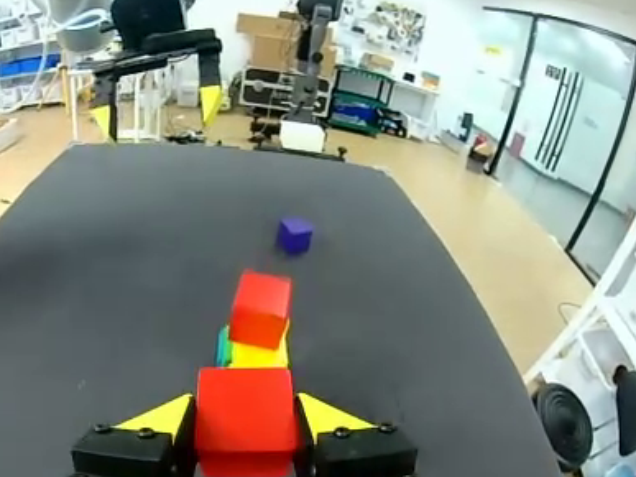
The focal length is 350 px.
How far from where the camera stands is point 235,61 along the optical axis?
3640mm

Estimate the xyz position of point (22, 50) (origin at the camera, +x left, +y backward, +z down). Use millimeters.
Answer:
(3342, -2563, -2455)

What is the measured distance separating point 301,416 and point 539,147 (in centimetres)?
441.2

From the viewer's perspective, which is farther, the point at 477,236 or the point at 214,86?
the point at 477,236

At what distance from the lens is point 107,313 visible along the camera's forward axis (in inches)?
10.92

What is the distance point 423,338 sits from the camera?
0.359 m

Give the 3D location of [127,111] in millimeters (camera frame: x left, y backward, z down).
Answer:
(1811, -2902, -1320)

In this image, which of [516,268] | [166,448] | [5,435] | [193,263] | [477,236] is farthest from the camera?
[477,236]

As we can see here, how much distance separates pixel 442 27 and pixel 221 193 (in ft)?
15.893

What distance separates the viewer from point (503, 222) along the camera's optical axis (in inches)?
114.78

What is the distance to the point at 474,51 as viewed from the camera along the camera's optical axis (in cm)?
412.8

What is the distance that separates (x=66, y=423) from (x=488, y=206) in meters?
3.553

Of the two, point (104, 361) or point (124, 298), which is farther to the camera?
point (124, 298)

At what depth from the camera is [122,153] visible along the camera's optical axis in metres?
0.562

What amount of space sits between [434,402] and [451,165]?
409.7 cm

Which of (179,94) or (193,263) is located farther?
(179,94)

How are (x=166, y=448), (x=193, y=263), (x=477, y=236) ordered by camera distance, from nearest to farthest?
(x=166, y=448)
(x=193, y=263)
(x=477, y=236)

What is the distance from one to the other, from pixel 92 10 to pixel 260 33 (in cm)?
359.9

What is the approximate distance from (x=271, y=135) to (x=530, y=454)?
3.025 metres

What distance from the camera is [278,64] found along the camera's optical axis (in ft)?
11.198

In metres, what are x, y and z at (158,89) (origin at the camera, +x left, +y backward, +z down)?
(1.403, -2.770, -1.425)

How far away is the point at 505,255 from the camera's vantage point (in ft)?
7.841

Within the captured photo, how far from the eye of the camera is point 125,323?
276 millimetres
